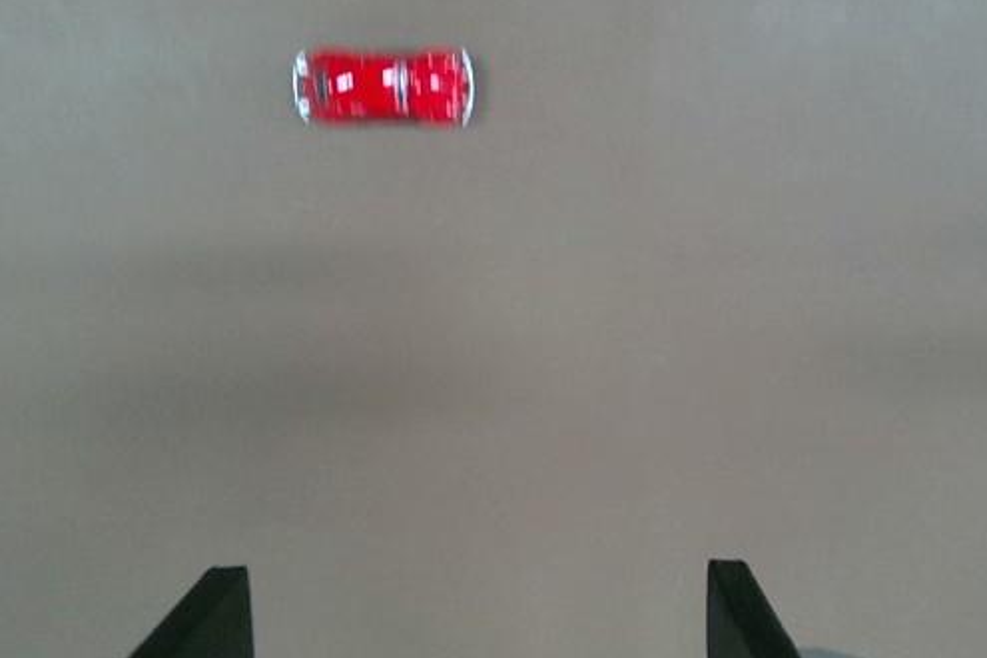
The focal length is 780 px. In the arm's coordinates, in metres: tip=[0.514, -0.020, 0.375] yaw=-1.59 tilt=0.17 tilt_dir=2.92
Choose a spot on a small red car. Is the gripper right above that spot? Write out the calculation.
Small red car: at (383, 88)
Spot straight below the gripper: (535, 239)
Gap right in the image: about -0.094 m
Gap up in the image: about 0.102 m
Image right, in the arm's axes = (cos(yaw), sin(yaw)) = (cos(-1.59), sin(-1.59)) = (-0.019, -1.000)
Image up, in the arm's axes = (-sin(yaw), cos(yaw)) = (1.000, -0.019)
Move = gap right * image right + gap up * image up = -0.094 * (-0.019, -1.000) + 0.102 * (1.000, -0.019) = (0.104, 0.092) m
New position = tip + move = (0.514, -0.020) + (0.104, 0.092) = (0.618, 0.072) m
Distance to move = sqrt(0.104^2 + 0.092^2) = 0.139 m
Lined up (within 0.02 m)? 0.139 >= 0.02, so no
